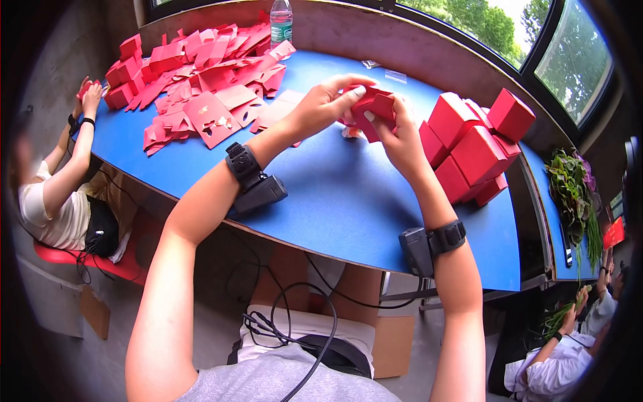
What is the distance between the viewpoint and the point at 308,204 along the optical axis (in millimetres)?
308

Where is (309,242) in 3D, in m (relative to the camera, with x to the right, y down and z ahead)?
(-0.021, 0.070, 0.279)

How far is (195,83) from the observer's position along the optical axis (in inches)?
15.37

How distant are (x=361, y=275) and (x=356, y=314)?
0.109 meters

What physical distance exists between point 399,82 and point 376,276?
1.892 ft

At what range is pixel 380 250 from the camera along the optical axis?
0.283 meters

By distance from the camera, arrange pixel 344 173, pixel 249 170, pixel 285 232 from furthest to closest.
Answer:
pixel 344 173
pixel 285 232
pixel 249 170

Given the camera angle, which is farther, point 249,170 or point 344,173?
point 344,173

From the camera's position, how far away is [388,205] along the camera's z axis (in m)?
0.318

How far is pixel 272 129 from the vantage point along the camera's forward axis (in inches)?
9.78

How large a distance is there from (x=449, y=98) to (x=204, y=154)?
1.433 feet

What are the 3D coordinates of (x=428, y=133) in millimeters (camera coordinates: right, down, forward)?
(193, -107, 339)

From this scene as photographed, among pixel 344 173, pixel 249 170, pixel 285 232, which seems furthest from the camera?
pixel 344 173

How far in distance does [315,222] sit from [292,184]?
0.238 feet

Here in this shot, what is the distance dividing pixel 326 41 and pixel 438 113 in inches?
19.06

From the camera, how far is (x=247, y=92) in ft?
1.295

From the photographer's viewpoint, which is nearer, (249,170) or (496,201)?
(249,170)

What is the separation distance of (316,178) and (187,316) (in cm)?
27.7

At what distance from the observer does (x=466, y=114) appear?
25.2 centimetres

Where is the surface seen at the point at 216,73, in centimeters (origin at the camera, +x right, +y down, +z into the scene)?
(-26.8, -29.2, 40.1)

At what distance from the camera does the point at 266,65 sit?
43.7 centimetres

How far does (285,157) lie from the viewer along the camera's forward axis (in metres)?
0.345
